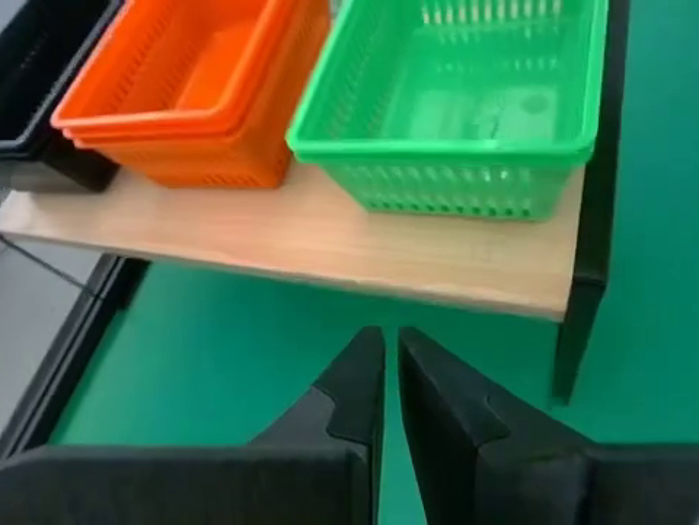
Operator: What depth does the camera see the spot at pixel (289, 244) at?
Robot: Roughly 25.2 cm from the viewpoint.
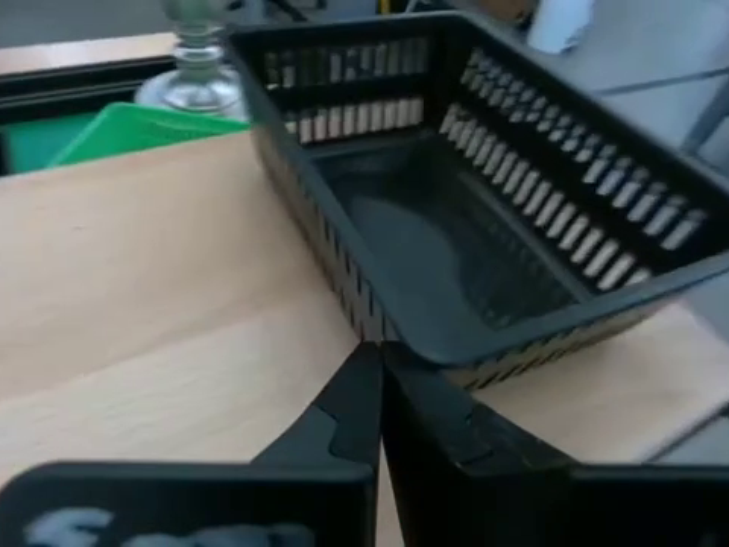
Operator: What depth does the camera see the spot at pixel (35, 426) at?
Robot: Roughly 12.0 cm from the viewpoint.
